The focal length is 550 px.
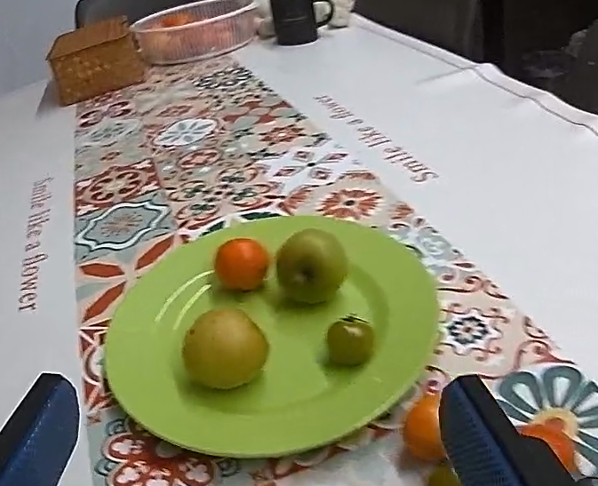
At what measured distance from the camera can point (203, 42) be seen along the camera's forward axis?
97.0cm

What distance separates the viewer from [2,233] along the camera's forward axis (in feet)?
1.78

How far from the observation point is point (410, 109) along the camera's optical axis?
2.128 ft

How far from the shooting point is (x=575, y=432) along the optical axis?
265 mm

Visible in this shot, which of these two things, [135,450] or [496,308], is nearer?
[135,450]

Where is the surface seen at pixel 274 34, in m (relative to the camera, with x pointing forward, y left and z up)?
(1.033, 0.045, 0.416)

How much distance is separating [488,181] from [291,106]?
313 mm

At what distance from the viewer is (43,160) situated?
0.70 m

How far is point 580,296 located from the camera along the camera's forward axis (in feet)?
1.15

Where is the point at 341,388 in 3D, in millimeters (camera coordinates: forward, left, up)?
(306, -25, -84)

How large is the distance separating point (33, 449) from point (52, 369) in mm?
309

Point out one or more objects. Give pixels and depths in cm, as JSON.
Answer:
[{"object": "green apple", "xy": [312, 265], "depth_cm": 35.5}, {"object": "small green tomato", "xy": [350, 340], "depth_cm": 31.6}, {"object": "green plate", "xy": [177, 416], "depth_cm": 29.7}, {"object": "yellow-green pear", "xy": [226, 346], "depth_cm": 29.5}]

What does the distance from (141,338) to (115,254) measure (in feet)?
0.47

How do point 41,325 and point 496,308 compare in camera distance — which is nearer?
point 496,308

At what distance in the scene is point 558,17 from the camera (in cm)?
212.7

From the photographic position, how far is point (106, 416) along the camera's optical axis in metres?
0.32

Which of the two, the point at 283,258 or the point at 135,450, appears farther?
the point at 283,258

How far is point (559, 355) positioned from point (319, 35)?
85.1 cm
